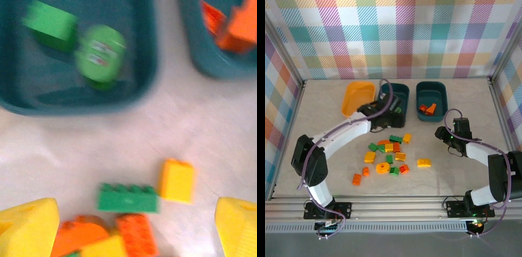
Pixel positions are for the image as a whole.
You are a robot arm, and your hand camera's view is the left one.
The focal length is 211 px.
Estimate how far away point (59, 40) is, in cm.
22.2
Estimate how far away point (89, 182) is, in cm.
23.8
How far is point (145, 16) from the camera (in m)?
0.228
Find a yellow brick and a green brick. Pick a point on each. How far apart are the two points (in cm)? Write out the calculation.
Yellow brick: at (176, 181), depth ~ 22.2 cm
Green brick: at (51, 24), depth ~ 21.8 cm
Offset across the image ~ 21.1 cm
Depth offset = 22.2 - 21.8 = 0.4 cm
Straight-line distance = sqrt(offset across the image**2 + depth offset**2) = sqrt(21.1**2 + 0.4**2) = 21.1 cm
